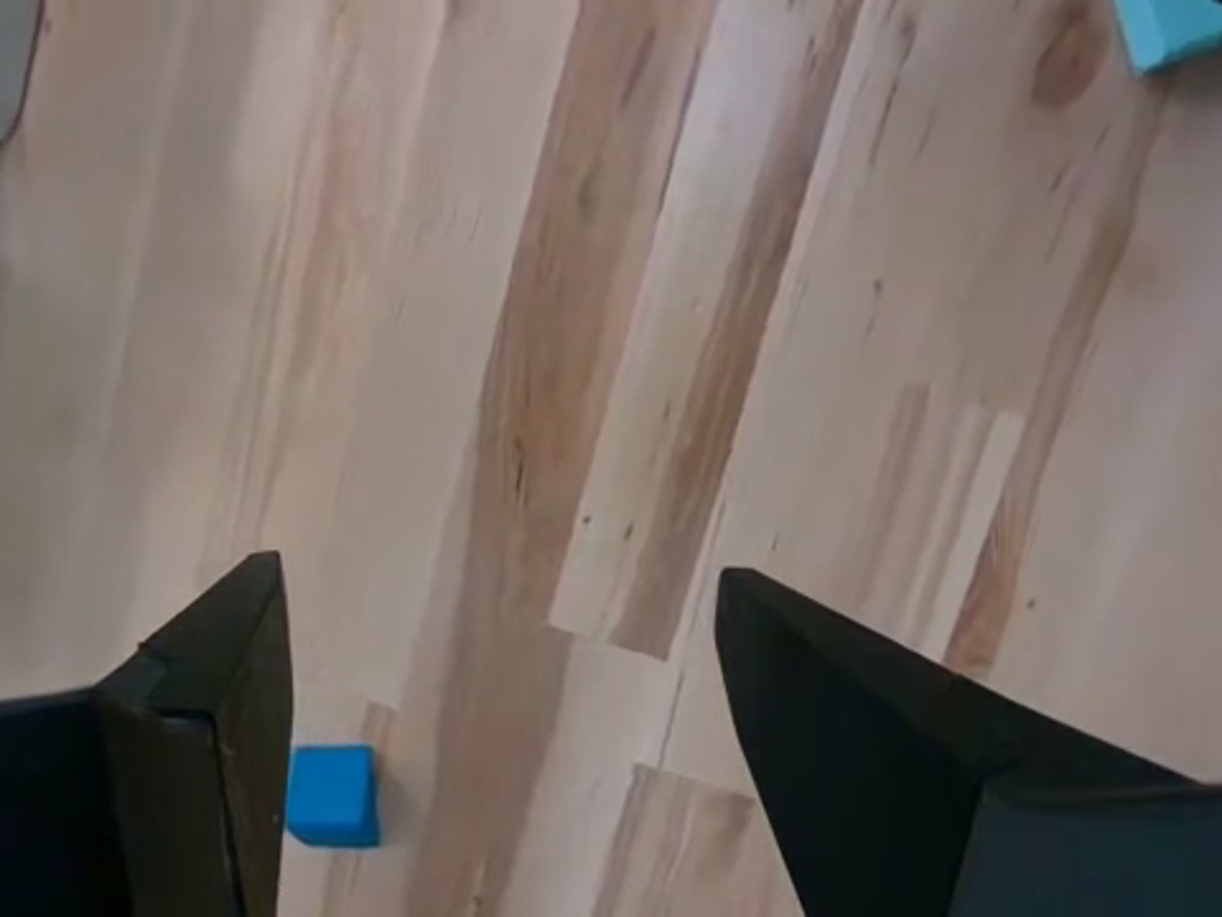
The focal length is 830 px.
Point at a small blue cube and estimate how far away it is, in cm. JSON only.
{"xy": [334, 796], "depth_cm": 29.8}
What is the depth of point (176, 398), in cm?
30.2
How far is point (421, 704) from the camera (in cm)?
30.1
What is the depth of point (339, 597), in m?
0.301
